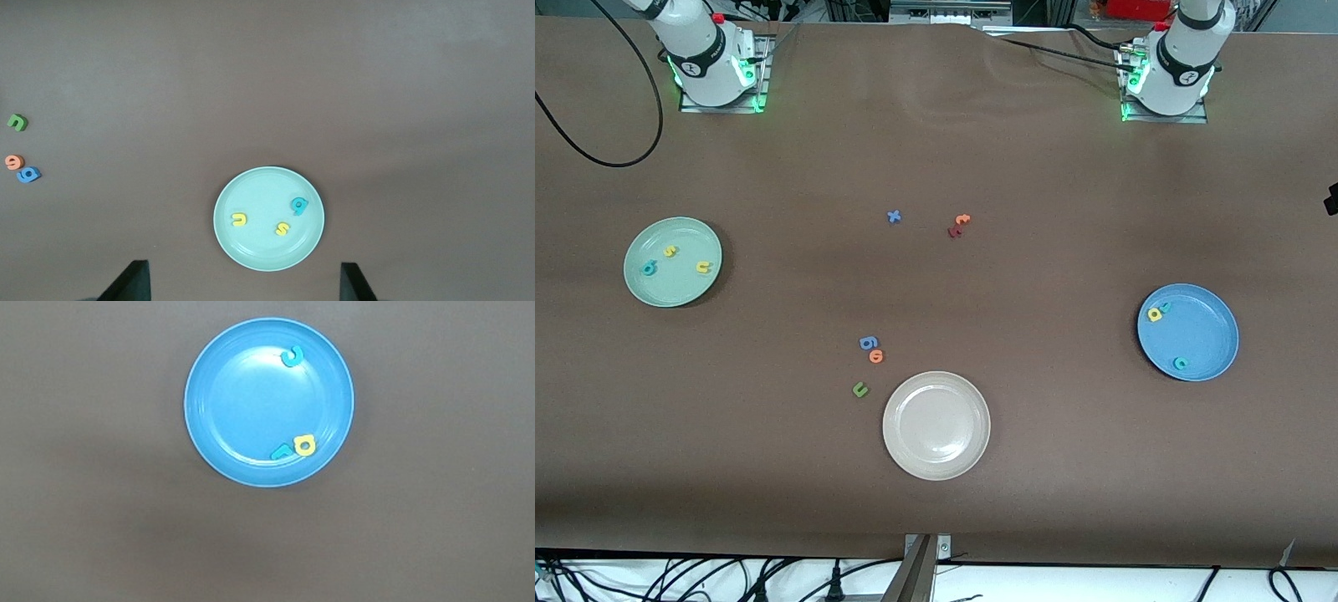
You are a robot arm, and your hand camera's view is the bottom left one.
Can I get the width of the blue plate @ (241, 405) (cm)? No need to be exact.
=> 20 centimetres.
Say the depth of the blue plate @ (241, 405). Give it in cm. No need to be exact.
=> 57 centimetres.
